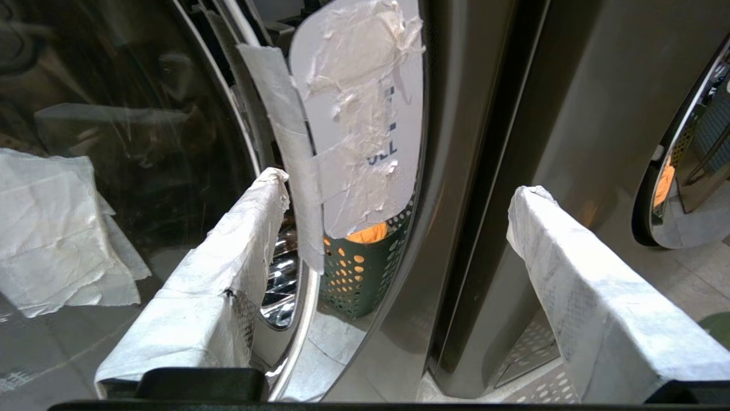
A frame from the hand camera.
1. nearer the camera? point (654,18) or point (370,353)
Point (654,18)
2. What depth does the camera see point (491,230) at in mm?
Around 271 millimetres
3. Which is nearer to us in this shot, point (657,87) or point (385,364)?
Point (657,87)
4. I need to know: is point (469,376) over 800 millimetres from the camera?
No
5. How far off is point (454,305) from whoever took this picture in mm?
Around 348 millimetres
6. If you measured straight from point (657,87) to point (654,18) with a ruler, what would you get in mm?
Around 50 millimetres
